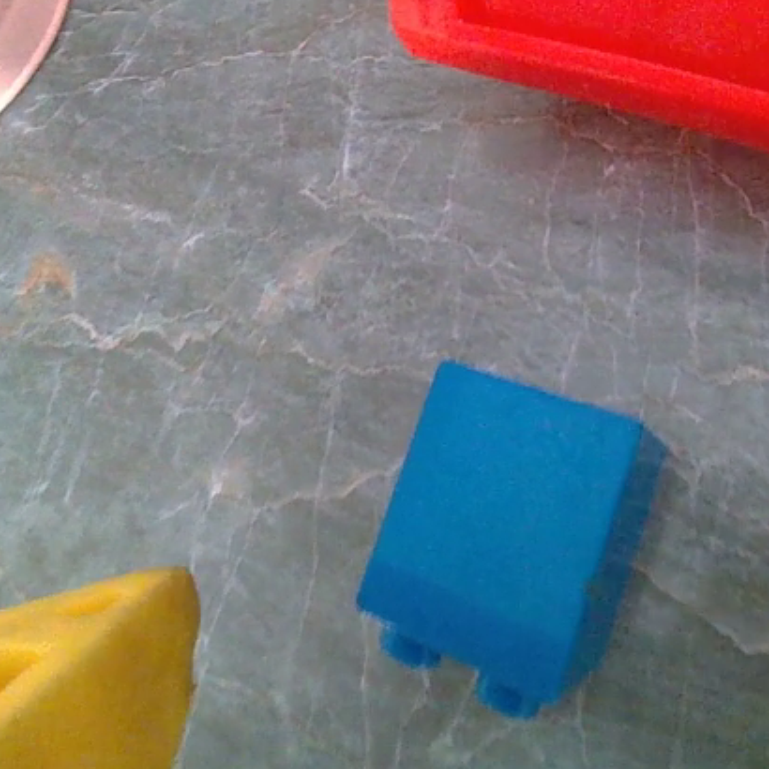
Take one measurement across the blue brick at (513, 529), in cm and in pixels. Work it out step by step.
Physical size ≈ 3.8 cm
Edge pixels: (466, 665), (560, 396)
Apparent size = sqrt((560 - 466)^2 + (665 - 396)^2) = 285 px
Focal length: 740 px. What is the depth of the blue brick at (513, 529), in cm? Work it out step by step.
Depth = focal length * physical size / apparent size = 740 * 3.8 / 285 = 9.9 cm
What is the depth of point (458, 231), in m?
0.151
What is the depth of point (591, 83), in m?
0.116
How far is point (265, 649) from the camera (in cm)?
14.2
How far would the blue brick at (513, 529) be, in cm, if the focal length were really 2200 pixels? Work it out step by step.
Depth = focal length * physical size / apparent size = 2200 * 3.8 / 285 = 29.3 cm
